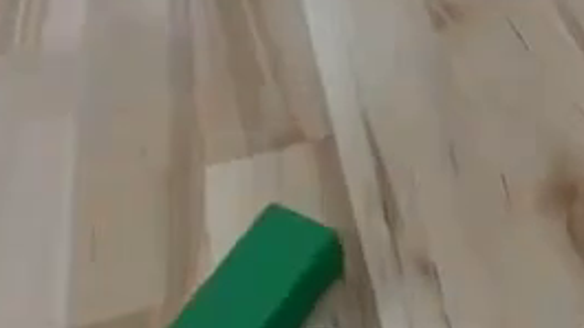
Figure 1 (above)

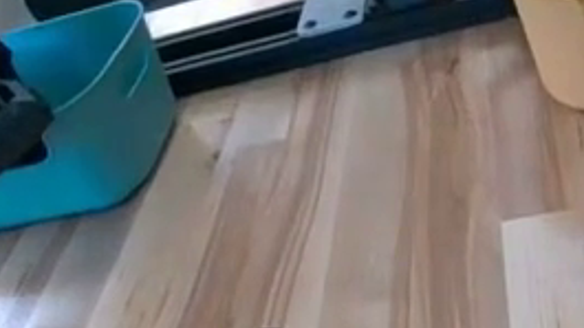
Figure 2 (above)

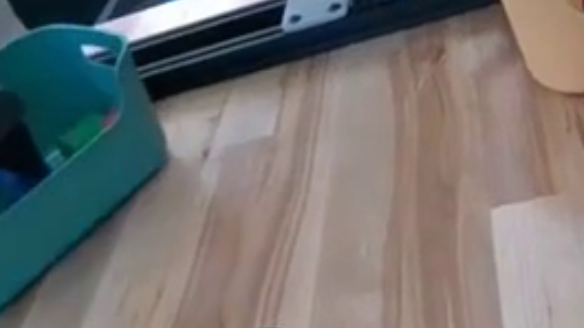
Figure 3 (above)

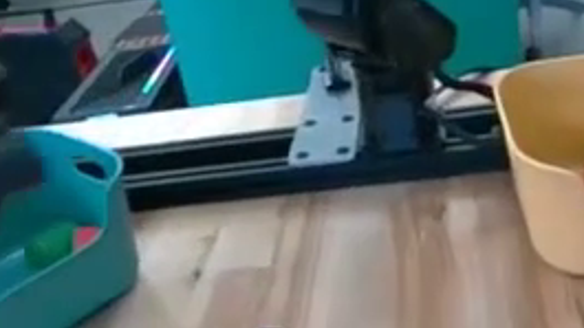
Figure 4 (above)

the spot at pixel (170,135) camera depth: 65.7 cm
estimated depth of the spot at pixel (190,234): 51.8 cm
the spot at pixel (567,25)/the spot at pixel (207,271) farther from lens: the spot at pixel (567,25)
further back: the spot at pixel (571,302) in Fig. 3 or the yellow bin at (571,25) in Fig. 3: the yellow bin at (571,25) in Fig. 3
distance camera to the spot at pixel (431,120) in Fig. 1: 23.3 cm
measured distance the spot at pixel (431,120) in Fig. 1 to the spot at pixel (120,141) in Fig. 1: 10.7 cm
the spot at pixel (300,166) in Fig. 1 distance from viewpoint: 23.2 cm
